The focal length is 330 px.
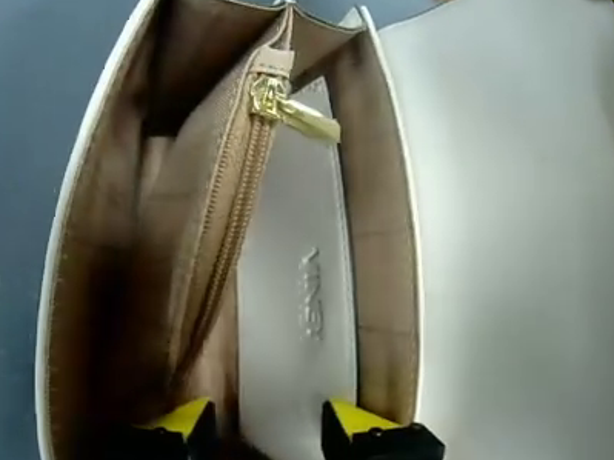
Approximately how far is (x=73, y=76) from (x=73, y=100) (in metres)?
0.020

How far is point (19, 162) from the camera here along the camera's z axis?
0.124m

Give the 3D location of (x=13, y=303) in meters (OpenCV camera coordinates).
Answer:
(-0.145, 0.031, 0.110)

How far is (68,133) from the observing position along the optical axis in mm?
142

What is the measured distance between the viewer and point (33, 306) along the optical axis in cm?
11.7

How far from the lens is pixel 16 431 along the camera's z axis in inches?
3.64

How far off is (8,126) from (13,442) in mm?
177

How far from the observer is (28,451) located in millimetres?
93

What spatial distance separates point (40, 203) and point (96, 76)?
0.285 ft

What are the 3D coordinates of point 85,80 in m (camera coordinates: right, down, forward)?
(-0.129, -0.098, 0.151)

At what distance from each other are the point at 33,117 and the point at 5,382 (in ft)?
0.484

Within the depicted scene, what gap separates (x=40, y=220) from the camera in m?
0.127

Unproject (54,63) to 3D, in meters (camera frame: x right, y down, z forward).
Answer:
(-0.151, -0.114, 0.140)

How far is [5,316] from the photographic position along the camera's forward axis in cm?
10.6

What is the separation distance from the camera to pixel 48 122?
0.136m

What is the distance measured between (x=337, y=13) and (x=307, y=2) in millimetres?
37

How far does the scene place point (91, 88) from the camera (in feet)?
0.500
